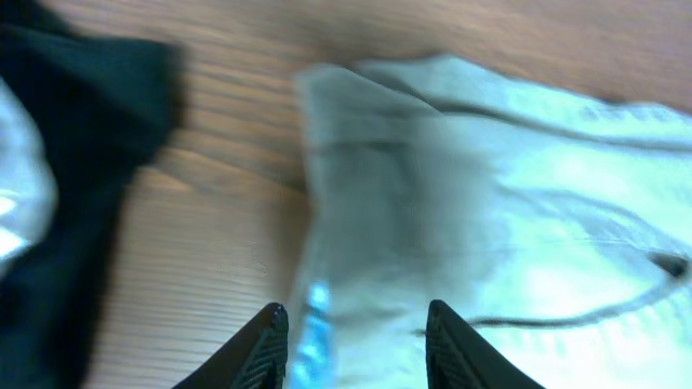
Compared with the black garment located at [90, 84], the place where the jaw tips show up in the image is lower.
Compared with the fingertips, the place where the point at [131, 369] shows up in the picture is lower.
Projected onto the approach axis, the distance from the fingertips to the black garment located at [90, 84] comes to 8.7 cm.
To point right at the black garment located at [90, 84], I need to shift 11.3 cm left and 4.9 cm up.
